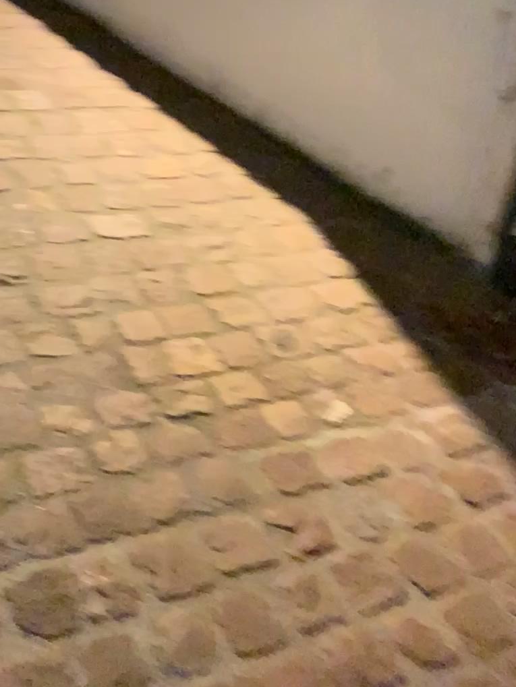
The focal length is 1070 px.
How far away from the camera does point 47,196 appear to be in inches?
90.7

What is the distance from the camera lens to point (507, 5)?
82.6 inches

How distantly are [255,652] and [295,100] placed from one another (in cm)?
149

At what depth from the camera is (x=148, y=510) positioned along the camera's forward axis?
1.64 meters

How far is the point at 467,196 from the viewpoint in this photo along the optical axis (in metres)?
2.32

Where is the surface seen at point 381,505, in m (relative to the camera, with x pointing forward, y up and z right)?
(1.75, -0.26, 0.20)

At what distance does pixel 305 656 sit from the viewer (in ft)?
4.84

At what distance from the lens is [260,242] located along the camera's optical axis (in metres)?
2.33

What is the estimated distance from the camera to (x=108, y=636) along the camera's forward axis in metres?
1.44

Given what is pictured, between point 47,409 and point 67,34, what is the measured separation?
5.01 feet

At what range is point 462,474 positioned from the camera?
1847 mm

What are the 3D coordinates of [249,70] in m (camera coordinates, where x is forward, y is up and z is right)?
(2.63, 0.67, -0.02)

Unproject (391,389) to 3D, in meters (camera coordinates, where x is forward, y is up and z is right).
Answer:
(2.00, -0.09, 0.25)

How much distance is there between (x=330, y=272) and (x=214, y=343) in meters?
0.39

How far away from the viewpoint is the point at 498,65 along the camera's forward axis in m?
2.16
